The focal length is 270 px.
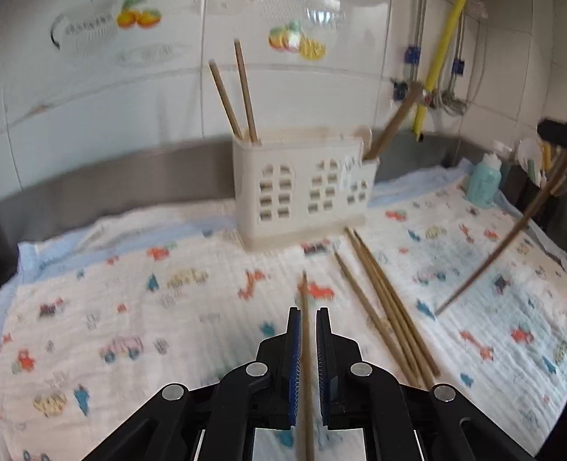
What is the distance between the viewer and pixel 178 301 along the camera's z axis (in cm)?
27.4

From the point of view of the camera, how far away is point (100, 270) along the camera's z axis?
303 mm

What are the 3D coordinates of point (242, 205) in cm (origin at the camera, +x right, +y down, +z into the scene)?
(-5.0, -3.1, 32.4)

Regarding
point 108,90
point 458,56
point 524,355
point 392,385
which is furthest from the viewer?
point 458,56

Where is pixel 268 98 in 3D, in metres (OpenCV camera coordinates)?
(-0.027, -0.211, 0.396)

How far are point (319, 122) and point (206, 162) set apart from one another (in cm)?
21.0

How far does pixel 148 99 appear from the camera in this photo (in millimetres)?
321

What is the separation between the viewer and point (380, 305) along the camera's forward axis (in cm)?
27.8

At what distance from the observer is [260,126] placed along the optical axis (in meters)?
0.419

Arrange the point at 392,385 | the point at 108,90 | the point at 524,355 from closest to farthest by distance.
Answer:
the point at 392,385, the point at 524,355, the point at 108,90

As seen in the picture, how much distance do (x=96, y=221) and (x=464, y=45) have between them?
860 mm

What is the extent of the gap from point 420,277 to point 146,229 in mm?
386

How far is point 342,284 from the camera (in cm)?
30.4

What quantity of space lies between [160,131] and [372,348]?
15.55 inches

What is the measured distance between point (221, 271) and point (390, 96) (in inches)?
18.15

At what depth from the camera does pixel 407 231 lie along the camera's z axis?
400mm

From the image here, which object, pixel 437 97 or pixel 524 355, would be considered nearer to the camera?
pixel 524 355

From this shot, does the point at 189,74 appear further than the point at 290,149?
Yes

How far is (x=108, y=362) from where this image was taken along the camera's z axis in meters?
0.202

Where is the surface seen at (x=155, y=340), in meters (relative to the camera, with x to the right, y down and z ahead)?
(-0.128, 0.105, 0.231)

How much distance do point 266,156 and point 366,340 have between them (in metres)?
0.212

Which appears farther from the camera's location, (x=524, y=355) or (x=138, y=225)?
(x=138, y=225)

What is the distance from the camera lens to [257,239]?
339mm
